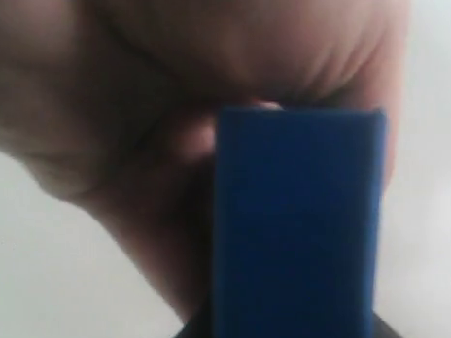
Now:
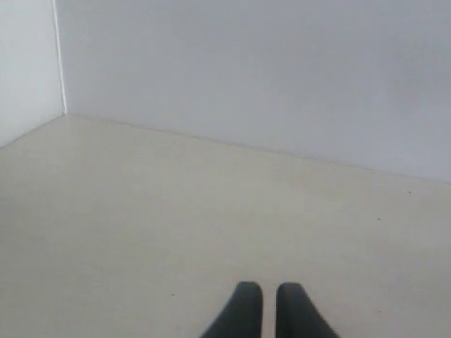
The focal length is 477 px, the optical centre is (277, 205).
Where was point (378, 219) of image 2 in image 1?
out of view
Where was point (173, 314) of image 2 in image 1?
out of view
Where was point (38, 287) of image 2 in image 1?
out of view
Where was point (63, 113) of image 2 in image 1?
out of view
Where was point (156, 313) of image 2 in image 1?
out of view
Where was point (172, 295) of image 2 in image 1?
out of view
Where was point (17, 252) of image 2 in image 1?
out of view
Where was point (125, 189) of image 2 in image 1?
out of view
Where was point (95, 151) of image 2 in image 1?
out of view
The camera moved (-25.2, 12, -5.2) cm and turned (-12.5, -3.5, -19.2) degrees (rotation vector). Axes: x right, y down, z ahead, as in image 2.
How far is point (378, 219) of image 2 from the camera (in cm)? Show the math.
Same point in image 1: out of view, so can't triangulate
Depth by eye ≈ 54.8 cm
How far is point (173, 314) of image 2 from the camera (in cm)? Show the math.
Same point in image 1: out of view, so can't triangulate
Depth by eye ≈ 38.5 cm
